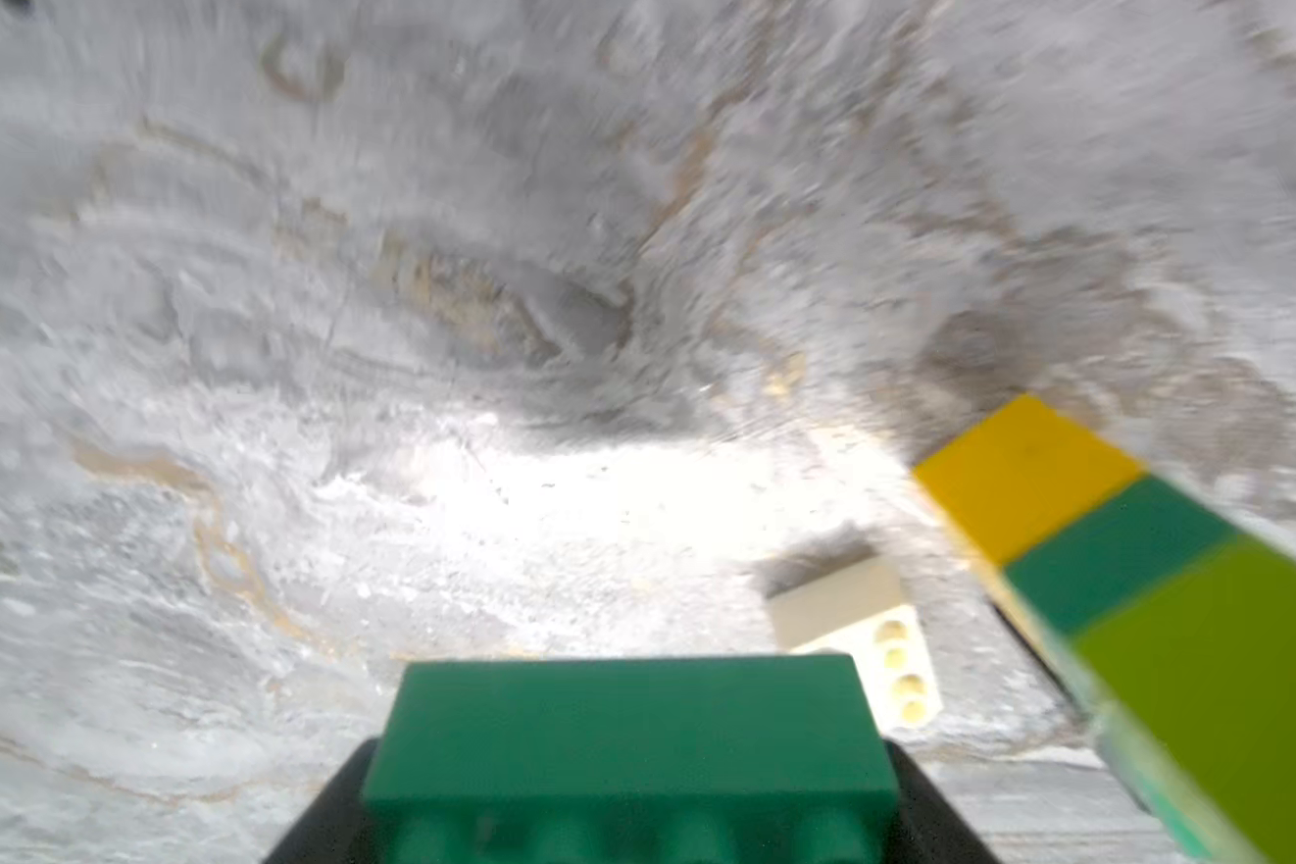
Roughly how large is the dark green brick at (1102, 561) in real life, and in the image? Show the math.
True size ≈ 3.0 cm
Edges: (1032, 609), (1192, 502)
Size in the image = √((1192 - 1032)² + (609 - 502)²) = 192 px
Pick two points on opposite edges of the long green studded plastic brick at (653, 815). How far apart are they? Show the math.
True size ≈ 5.9 cm
Edges: (377, 820), (893, 811)
Size in the image = √((893 - 377)² + (820 - 811)²) = 516 px
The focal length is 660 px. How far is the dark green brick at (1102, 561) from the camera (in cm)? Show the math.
Distance = focal length × true size / size in the image = 660 × 3.0 / 192 = 10.3 cm
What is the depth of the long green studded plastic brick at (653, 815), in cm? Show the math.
Distance = focal length × true size / size in the image = 660 × 5.9 / 516 = 7.5 cm
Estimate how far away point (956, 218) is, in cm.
13.7
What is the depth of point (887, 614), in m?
0.149
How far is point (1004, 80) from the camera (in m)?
0.128
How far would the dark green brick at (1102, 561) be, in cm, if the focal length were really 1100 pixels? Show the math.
Distance = focal length × true size / size in the image = 1100 × 3.0 / 192 = 17.2 cm
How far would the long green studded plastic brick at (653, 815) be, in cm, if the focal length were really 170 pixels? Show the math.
Distance = focal length × true size / size in the image = 170 × 5.9 / 516 = 1.9 cm
